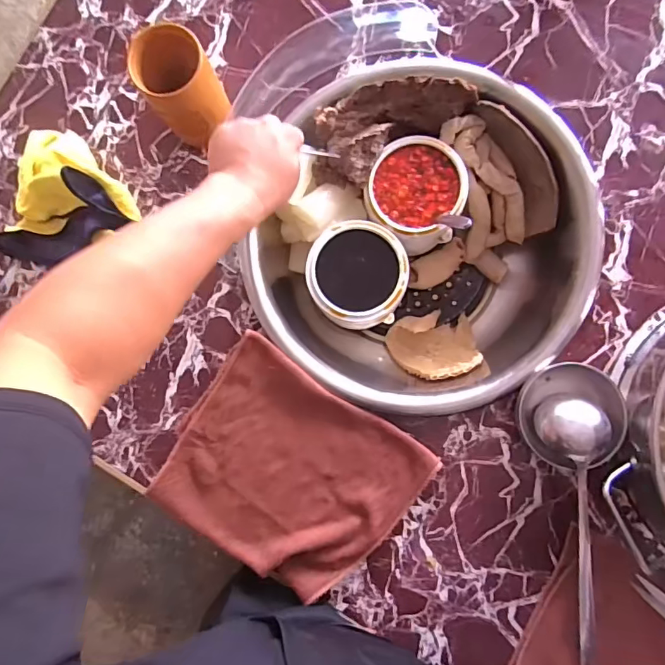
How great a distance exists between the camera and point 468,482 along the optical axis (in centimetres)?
57.4

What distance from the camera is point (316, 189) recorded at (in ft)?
1.987

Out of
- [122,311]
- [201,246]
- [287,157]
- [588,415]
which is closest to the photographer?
[122,311]

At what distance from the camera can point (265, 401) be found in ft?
1.955

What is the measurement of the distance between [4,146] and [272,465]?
0.569 metres

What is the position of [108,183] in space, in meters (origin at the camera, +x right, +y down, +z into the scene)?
(-0.288, -0.192, 0.614)

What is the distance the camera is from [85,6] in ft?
2.180

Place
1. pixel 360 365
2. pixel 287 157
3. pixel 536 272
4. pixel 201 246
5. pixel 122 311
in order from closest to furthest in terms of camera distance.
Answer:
pixel 122 311
pixel 201 246
pixel 287 157
pixel 536 272
pixel 360 365

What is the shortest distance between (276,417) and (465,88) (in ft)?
1.502

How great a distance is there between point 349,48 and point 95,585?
154.8 cm

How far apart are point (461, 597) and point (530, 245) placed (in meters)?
0.467

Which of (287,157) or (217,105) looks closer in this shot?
(287,157)

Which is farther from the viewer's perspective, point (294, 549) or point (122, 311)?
point (294, 549)

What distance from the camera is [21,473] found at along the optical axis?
0.214 m

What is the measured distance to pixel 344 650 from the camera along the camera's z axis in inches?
13.52

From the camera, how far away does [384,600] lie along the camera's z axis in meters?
0.571

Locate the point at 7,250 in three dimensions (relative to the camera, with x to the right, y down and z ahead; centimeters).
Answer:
(-42.6, -10.8, 62.8)

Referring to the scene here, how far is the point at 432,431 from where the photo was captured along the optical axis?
23.05 inches

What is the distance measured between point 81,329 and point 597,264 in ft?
1.807

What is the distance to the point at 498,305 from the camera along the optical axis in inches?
27.02

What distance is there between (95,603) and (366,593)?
1.198 meters

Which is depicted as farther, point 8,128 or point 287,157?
point 8,128

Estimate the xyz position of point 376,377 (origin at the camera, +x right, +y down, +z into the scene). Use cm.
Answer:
(6.6, 6.7, 71.0)
